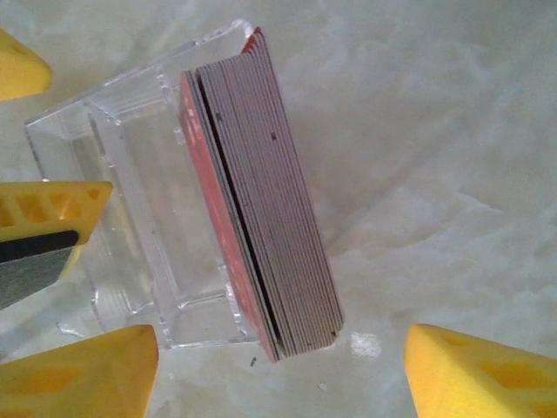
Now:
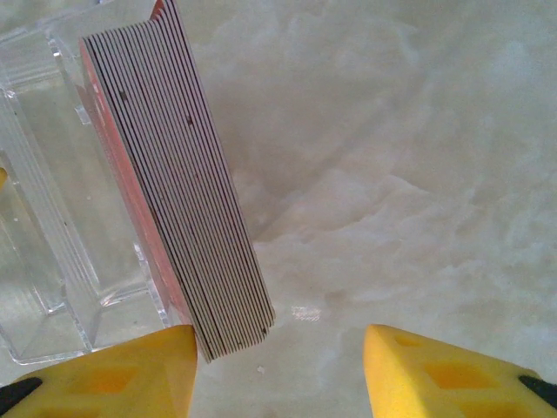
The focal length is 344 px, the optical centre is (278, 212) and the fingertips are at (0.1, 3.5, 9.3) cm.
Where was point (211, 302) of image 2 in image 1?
[285, 302]
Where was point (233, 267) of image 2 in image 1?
[307, 270]
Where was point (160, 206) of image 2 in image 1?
[243, 212]
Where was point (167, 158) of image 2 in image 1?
[252, 169]
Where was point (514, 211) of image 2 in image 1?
out of view
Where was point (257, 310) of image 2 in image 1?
[327, 312]
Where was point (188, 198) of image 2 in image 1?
[269, 204]
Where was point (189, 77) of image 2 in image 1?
[274, 99]
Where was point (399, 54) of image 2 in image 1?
[468, 74]
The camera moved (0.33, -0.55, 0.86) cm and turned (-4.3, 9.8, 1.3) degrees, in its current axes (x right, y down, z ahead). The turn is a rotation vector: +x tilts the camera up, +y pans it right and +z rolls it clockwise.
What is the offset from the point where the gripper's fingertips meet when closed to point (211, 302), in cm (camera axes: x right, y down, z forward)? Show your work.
In image 1: (285, 302)
Lens distortion: small
Without the rotation = (285, 302) rotated by (4.3, -9.8, -1.3) degrees = (228, 276)
Shift in y = 276 - 302 = -26 px
Pixels from centre = 276 - 212 = 64 px
Depth = (focal length * move down - pixels from centre * move ahead) / shift = (344 * (-0.55) - 64 * 0.86) / (-26) = (-189.2 - 55.04) / (-26) = -244.24 / (-26) = 9.4 cm
Right of the camera = (x - centre x) * depth / focal length = (211 - 278) * 9.4 / 344 = -1.8 cm
Down from the camera = (y - centre y) * depth / focal length = (302 - 212) * 9.4 / 344 = 2.5 cm
Offset = (right, down, depth) - fingertips = (-1.8, 2.5, 9.4) - (0.1, 3.5, 9.3) = (-1.9, -1.0, 0.1) cm
Between the fingers? maybe
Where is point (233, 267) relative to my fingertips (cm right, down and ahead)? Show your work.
In image 1: (307, 270)
Lens distortion: small
Without the rotation = (307, 270) rotated by (4.3, -9.8, -1.3) degrees = (249, 244)
Shift in y = 244 - 267 = -23 px
Pixels from centre = 244 - 212 = 32 px
Depth = (focal length * move down - pixels from centre * move ahead) / shift = (344 * (-0.55) - 32 * 0.86) / (-23) = (-189.2 - 27.52) / (-23) = -216.72 / (-23) = 9.4 cm
Right of the camera = (x - centre x) * depth / focal length = (233 - 278) * 9.4 / 344 = -1.2 cm
Down from the camera = (y - centre y) * depth / focal length = (267 - 212) * 9.4 / 344 = 1.5 cm
Offset = (right, down, depth) - fingertips = (-1.2, 1.5, 9.4) - (0.1, 3.5, 9.3) = (-1.3, -2.0, 0.1) cm
Between the fingers? no
